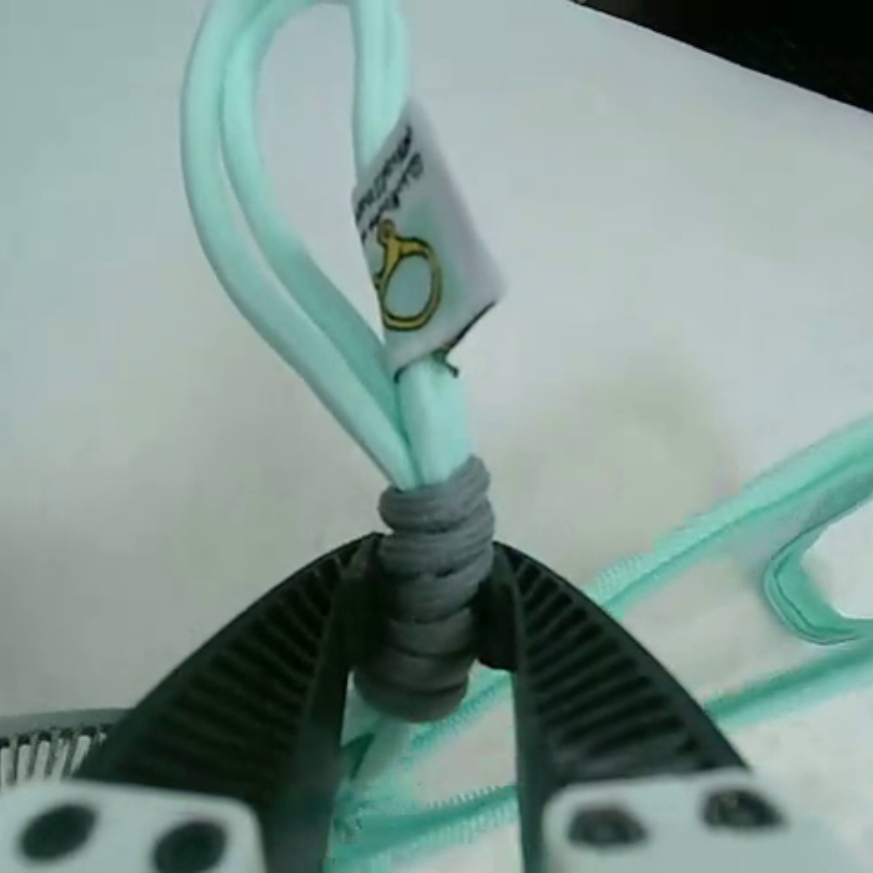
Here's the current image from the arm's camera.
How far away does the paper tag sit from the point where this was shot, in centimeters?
11.3
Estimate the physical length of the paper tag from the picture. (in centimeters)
3.1
